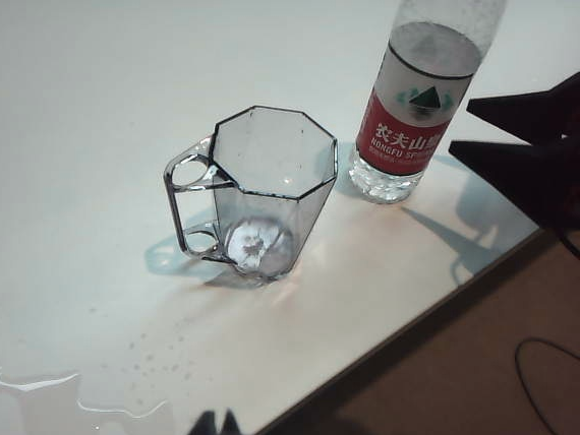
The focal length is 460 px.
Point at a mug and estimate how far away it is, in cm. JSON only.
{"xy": [269, 158], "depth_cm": 33.0}
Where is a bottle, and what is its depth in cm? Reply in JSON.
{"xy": [441, 38], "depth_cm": 30.1}
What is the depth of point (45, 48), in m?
0.487
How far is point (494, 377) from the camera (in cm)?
102.8
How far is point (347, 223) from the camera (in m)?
0.388
